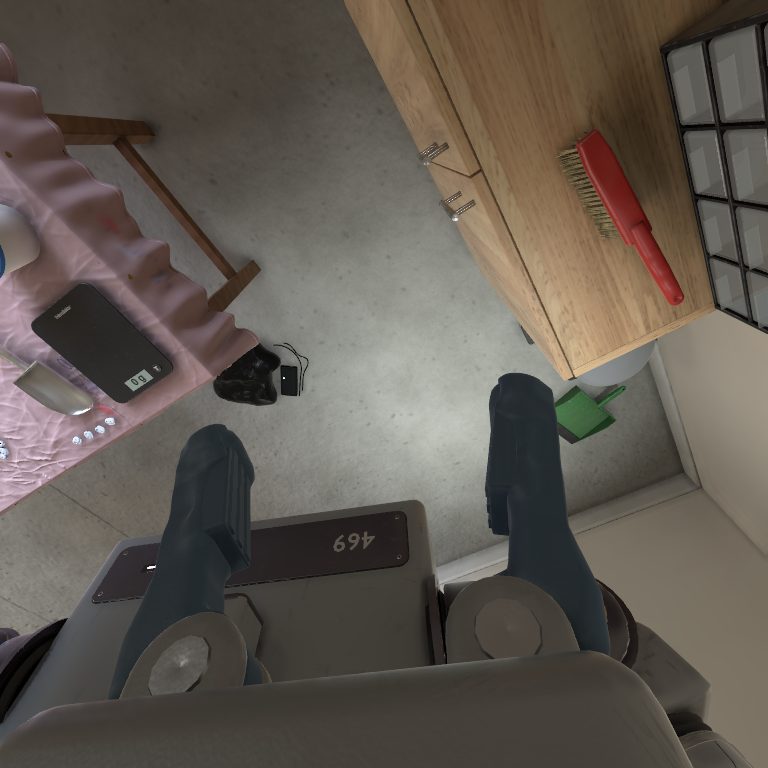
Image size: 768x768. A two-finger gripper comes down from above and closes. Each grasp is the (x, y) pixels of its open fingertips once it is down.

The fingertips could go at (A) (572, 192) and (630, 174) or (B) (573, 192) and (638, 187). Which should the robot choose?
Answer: B

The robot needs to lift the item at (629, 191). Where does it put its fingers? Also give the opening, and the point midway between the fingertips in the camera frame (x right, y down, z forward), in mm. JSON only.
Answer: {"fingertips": [[607, 238], [646, 210]], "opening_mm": 57, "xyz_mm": [341, -224, 567]}

